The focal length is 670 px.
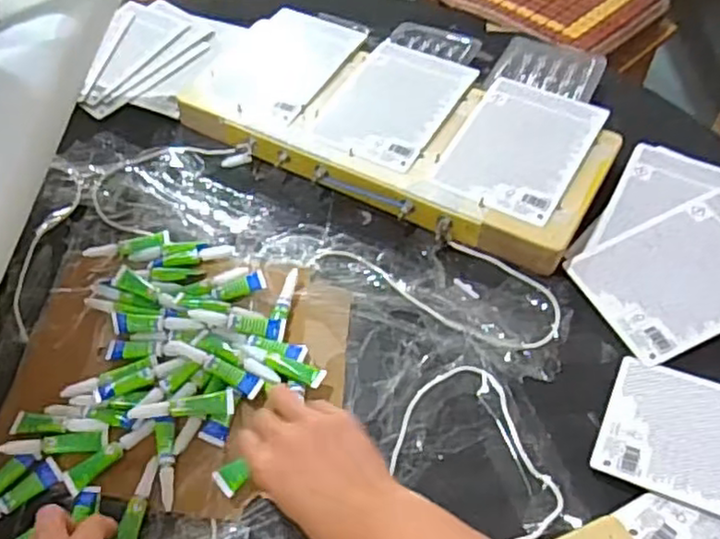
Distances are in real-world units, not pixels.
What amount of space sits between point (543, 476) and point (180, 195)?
0.427 metres

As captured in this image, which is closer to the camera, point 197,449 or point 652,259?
point 197,449

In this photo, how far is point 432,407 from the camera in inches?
21.14

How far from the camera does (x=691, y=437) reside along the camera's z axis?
20.25 inches

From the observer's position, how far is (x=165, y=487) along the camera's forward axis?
1.573 ft

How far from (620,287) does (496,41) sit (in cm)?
34.8

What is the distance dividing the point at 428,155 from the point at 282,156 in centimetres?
14.5

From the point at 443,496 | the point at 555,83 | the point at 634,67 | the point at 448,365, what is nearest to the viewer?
the point at 443,496

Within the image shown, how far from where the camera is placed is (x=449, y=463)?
0.510 meters

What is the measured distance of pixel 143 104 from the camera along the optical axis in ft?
2.474

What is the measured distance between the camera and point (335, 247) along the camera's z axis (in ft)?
2.077

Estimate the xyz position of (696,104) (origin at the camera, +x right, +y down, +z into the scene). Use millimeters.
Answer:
(1049, -514, 2267)

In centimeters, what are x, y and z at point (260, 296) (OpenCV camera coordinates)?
(-8.8, 2.4, 58.1)

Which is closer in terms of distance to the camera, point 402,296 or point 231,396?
point 231,396

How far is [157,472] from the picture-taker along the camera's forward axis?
48.2 cm

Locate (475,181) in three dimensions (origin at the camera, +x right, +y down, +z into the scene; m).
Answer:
(0.105, -0.080, 0.637)

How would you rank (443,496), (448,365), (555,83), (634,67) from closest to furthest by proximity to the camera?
(443,496), (448,365), (555,83), (634,67)

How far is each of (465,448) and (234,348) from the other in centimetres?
19.9

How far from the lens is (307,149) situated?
666 millimetres

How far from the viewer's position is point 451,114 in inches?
27.07

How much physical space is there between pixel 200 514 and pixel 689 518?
341 millimetres

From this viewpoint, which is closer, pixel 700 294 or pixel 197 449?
pixel 197 449

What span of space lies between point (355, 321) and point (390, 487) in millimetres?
209
